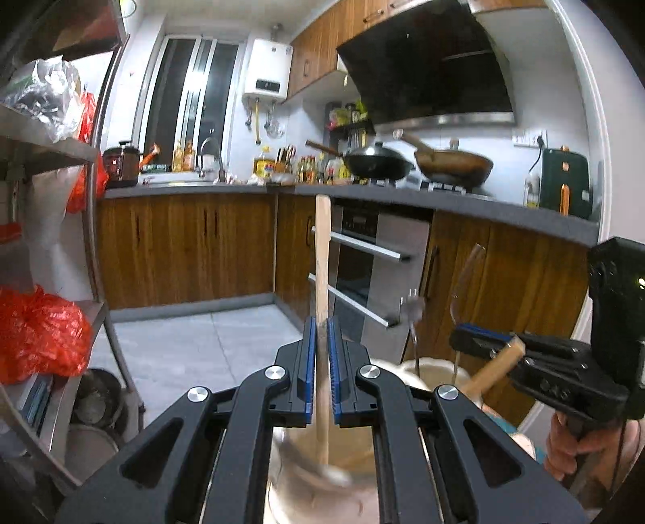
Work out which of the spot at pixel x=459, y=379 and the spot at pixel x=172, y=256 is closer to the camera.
The spot at pixel x=459, y=379, by the look of it.

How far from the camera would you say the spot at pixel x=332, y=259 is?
I'd say 40 inches.

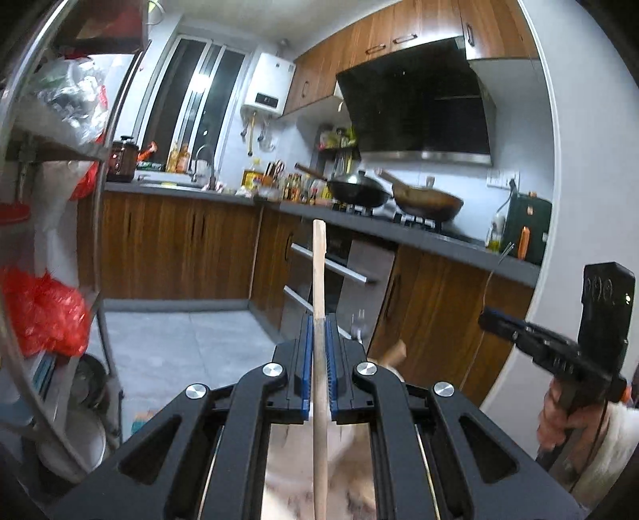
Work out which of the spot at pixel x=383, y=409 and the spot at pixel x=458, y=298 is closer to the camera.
The spot at pixel x=383, y=409, by the look of it.

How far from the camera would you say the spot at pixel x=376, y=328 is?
I'd say 30 inches.

